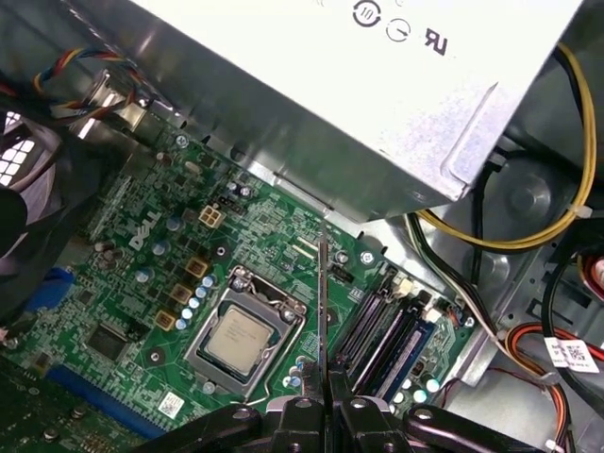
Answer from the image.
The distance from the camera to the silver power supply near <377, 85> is 8.6 centimetres.
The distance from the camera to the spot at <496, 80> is 8.5 centimetres.
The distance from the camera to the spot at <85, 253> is 22.6 centimetres.
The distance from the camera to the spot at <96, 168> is 16.6 centimetres.
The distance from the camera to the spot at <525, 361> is 20.7 centimetres.
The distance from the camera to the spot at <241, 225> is 22.8 centimetres.
